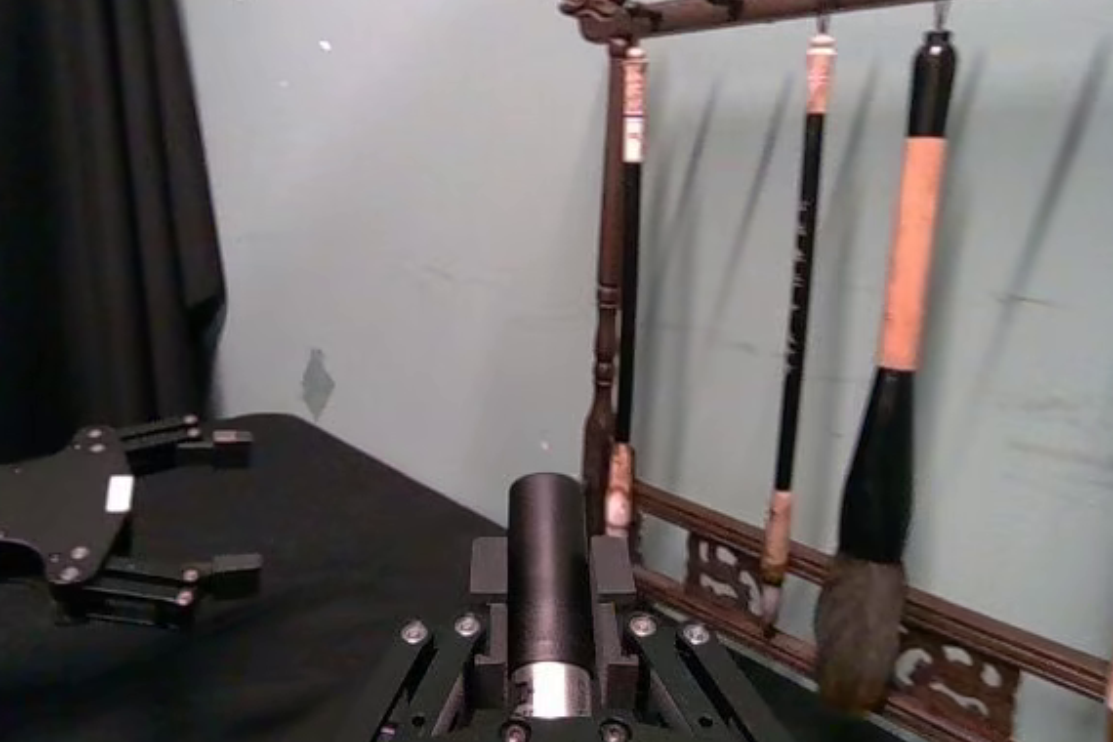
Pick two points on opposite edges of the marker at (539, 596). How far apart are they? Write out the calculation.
Physical size ≈ 1.6 cm
Opposite edges: (506, 597), (590, 595)
Apparent size = √((590 - 506)² + (597 - 595)²) = 84 px
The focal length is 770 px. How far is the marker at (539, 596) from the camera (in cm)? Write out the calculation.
Depth = focal length · physical size / apparent size = 770 · 1.6 / 84 = 14.7 cm
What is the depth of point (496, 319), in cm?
56.0
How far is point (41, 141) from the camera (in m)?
0.87
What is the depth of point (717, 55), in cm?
39.5
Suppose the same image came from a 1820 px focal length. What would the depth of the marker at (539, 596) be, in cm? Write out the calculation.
Depth = focal length · physical size / apparent size = 1820 · 1.6 / 84 = 34.7 cm
